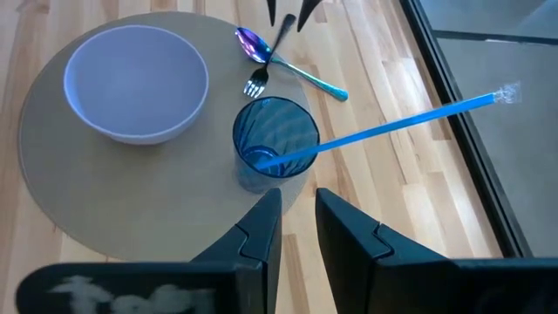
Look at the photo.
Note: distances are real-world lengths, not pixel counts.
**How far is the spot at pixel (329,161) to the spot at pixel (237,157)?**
17.6 centimeters

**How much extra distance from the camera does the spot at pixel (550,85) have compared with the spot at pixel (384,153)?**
155.4 centimeters

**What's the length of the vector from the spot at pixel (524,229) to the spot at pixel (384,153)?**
161.1 centimeters

